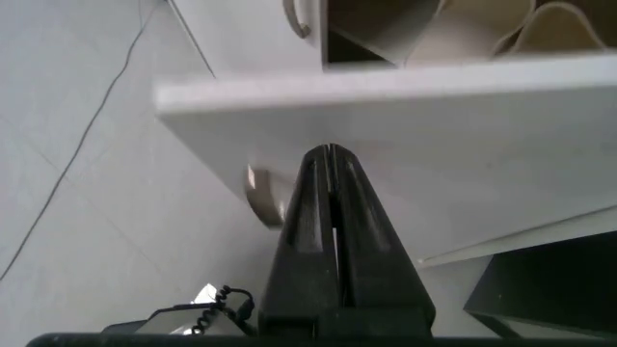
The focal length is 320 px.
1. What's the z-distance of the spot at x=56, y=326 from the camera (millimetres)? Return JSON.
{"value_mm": 880}
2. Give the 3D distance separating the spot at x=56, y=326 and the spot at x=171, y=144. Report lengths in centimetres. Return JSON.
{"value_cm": 60.6}
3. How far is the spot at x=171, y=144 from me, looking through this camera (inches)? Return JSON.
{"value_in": 39.3}
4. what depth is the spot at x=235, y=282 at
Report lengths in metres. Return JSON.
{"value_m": 0.827}
